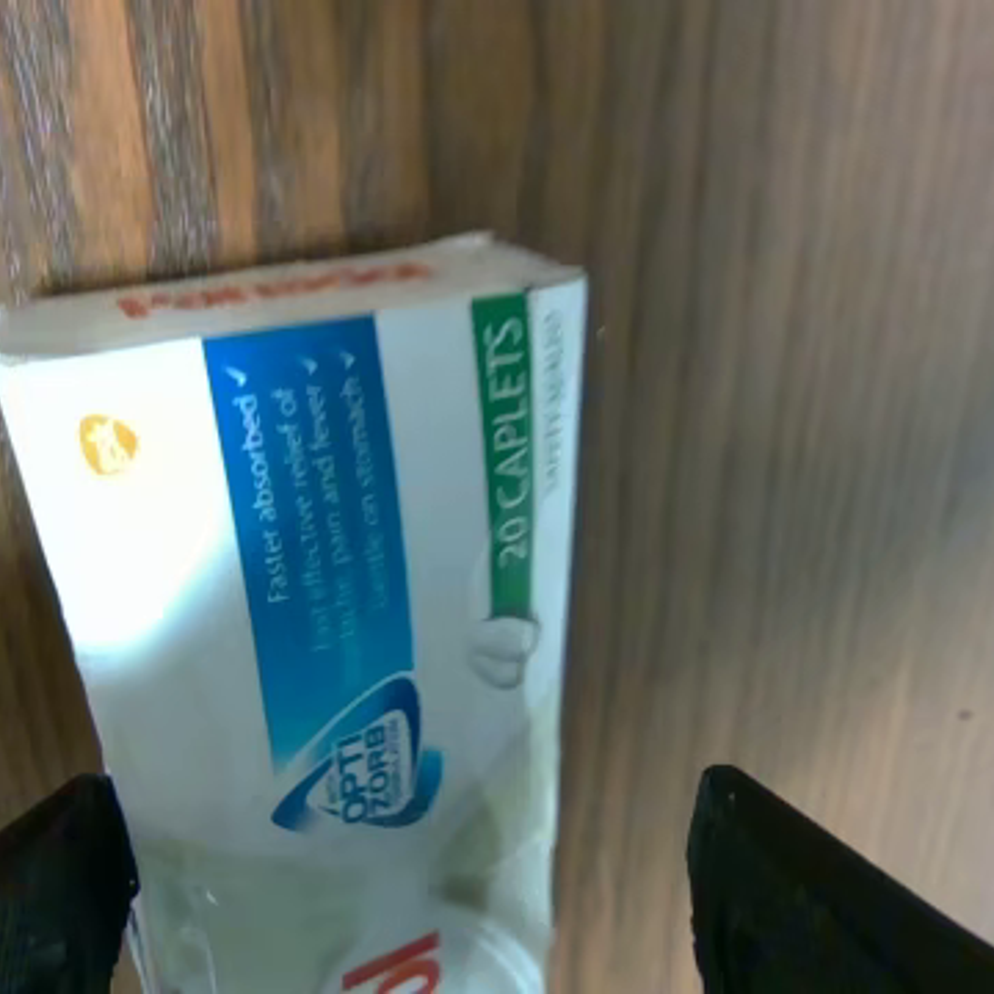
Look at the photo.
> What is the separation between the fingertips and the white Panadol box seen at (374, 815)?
0.6 centimetres
